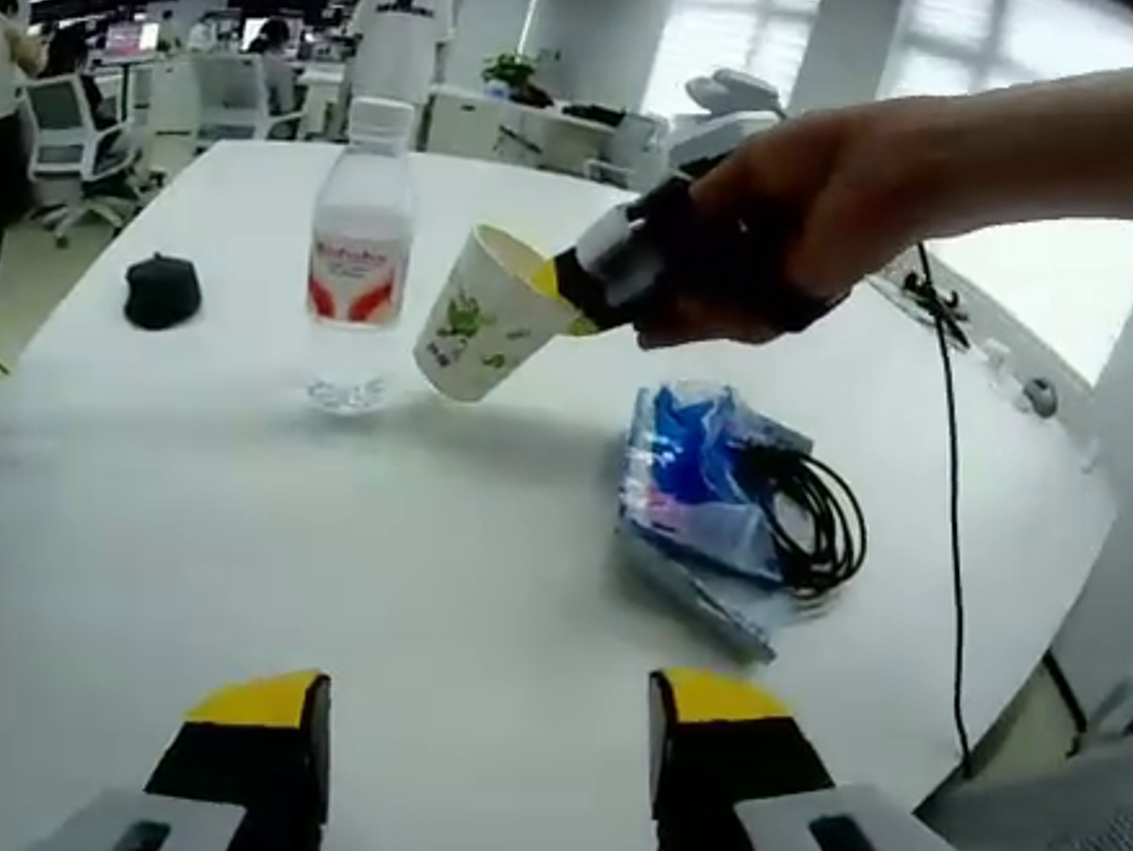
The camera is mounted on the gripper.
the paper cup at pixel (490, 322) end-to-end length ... 9.6 centimetres
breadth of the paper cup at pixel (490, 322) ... 6.0 centimetres
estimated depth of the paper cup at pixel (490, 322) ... 28.0 centimetres
